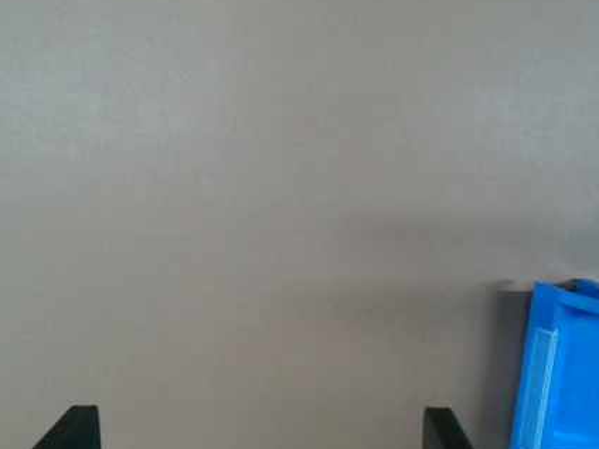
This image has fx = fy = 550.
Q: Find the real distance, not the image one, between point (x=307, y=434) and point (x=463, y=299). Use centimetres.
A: ~24.7 centimetres
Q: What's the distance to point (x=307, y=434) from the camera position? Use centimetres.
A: ~65.8 centimetres
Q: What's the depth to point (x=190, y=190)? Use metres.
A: ~0.616 metres
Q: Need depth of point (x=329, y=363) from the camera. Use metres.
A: ~0.649 metres
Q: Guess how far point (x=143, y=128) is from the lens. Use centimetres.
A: ~60.5 centimetres
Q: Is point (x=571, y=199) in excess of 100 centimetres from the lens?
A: nope
